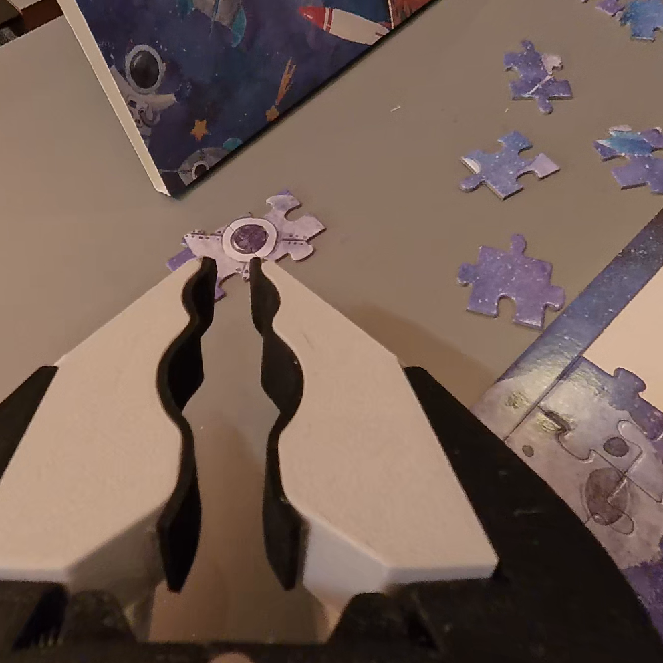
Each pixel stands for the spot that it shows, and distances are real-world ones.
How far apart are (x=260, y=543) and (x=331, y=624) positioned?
30mm

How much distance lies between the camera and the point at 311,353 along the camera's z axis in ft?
0.331

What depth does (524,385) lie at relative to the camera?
201mm

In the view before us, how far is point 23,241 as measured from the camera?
20.8 cm

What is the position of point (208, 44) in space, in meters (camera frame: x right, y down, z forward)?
(-0.050, -0.113, 0.204)

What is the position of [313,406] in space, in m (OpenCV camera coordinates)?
(-0.004, 0.012, 0.089)

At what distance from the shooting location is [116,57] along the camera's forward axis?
17.8 cm

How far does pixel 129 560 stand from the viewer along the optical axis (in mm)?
64

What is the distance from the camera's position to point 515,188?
24.1cm

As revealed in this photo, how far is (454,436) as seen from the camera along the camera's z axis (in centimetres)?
8.7

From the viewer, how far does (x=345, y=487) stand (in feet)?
0.249

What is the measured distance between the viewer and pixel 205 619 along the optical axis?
156 mm

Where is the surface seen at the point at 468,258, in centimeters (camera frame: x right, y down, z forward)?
(5.1, -2.9, 22.5)

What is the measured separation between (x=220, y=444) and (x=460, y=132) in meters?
0.176
